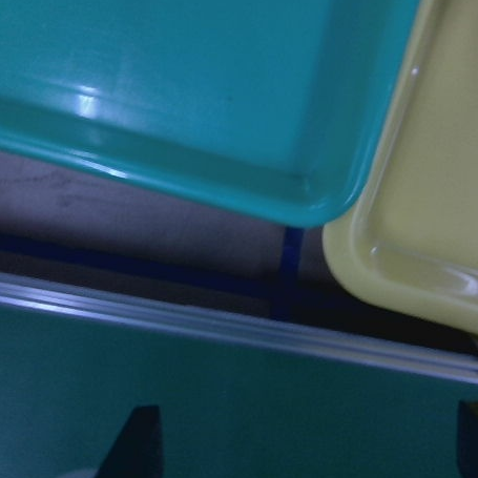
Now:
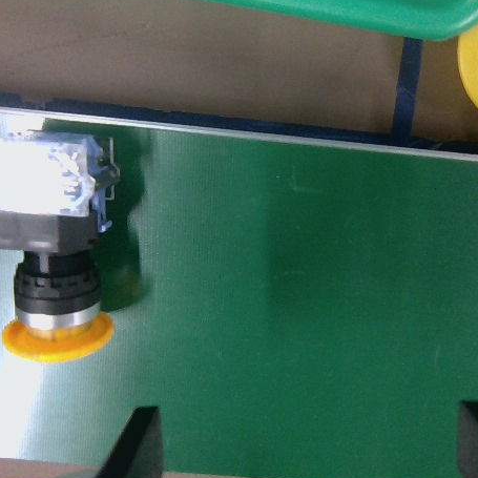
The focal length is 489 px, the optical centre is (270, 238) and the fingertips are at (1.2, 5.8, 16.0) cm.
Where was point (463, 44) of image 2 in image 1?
[327, 232]
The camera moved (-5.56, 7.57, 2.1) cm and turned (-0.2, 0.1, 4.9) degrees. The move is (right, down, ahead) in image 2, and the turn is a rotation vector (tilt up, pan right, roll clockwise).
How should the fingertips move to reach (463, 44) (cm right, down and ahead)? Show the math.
Same point in image 1: (327, 232)
Lens distortion: small
Corrected for the turn = (327, 232) rotated by (0.2, -0.1, -4.9) degrees = (325, 225)
Parallax in y = 225 - 44 = 181 px
Pixels from centre = 225 - 238 = -13 px
Depth = (focal length · move down - pixels from centre · move ahead) / parallax = (489 · 7.57 - (-13) · 2.1) / 181 = (3701.73 - (-27.3)) / 181 = 3729.03 / 181 = 20.6 cm
Right of the camera = (x - centre x) · depth / focal length = (463 - 270) · 20.6 / 489 = 8.1 cm
Down from the camera = (y - centre y) · depth / focal length = (44 - 238) · 20.6 / 489 = -8.2 cm
Offset = (right, down, depth) - fingertips = (8.1, -8.2, 20.6) - (1.2, 5.8, 16.0) = (6.9, -14.0, 4.6) cm
Between the fingers? no
